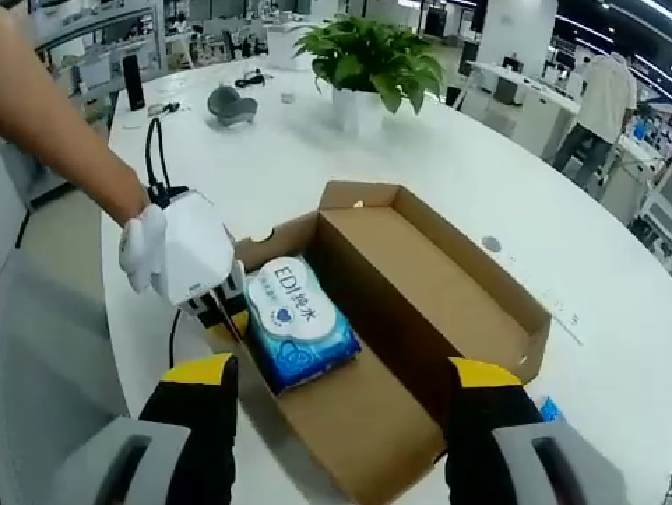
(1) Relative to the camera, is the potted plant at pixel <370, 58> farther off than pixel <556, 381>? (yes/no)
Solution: yes
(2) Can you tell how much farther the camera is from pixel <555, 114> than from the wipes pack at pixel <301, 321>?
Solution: 177.6 centimeters
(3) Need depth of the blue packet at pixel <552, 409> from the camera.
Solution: 22.0 centimeters
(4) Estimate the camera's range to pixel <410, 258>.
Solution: 34.5 centimeters
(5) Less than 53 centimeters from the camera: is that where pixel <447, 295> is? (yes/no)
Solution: yes
